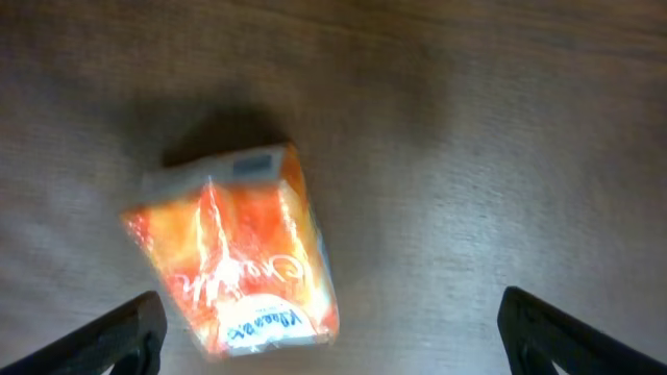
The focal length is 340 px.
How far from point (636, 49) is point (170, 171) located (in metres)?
0.147

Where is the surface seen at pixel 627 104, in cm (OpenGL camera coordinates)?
(9.0, 2.6, -10.2)

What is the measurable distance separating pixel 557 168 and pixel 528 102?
0.028m

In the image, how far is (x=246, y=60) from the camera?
0.099 metres

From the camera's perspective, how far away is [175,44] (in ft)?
0.319

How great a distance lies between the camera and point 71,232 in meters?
0.138

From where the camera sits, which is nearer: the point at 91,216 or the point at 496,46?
the point at 496,46

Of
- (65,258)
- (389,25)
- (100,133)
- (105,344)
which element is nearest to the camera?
(105,344)

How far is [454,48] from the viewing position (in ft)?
0.313

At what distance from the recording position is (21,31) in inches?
3.80

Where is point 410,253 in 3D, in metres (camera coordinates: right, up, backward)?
(0.031, -0.027, -0.139)

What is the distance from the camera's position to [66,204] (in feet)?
0.428

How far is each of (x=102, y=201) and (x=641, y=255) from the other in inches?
8.48

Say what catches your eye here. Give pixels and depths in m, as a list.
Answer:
- packet [236,255]: 0.101 m

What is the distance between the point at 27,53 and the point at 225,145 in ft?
0.203

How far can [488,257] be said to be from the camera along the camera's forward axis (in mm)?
139

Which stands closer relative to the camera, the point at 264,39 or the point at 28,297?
the point at 264,39

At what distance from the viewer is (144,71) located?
0.333ft
